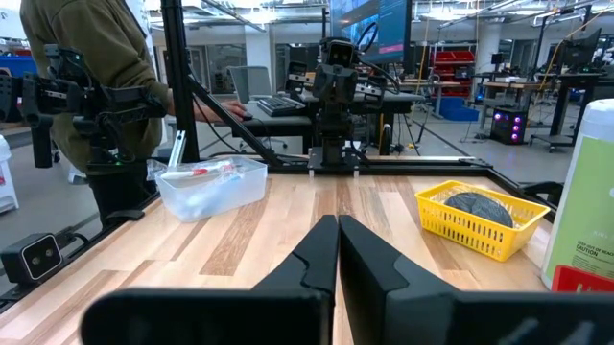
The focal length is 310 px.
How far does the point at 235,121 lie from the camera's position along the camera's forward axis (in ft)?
2.441

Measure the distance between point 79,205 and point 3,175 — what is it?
1.850 ft

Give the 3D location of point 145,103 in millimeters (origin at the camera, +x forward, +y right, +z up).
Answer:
(711, -373, 164)

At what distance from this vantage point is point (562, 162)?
3296 mm

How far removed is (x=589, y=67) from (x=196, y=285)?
4.707m

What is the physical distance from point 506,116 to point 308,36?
2.848 meters

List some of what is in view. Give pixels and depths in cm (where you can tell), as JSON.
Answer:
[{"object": "tins", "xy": [479, 205], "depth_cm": 44.8}, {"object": "person", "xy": [91, 57]}]

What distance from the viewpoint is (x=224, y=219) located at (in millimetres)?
537

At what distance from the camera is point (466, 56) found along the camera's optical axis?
4.591 metres

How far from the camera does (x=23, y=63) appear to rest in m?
2.868

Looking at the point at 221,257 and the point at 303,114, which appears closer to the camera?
the point at 221,257

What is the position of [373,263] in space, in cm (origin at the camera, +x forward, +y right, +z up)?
(6.9, 1.5, -2.0)

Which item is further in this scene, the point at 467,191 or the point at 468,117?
the point at 468,117

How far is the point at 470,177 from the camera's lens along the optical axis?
28.57 inches

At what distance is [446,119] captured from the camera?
16.862 ft

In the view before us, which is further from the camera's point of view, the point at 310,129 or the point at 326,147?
the point at 310,129

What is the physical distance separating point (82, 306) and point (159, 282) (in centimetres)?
7.9

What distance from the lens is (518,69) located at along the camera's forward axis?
4.377 metres
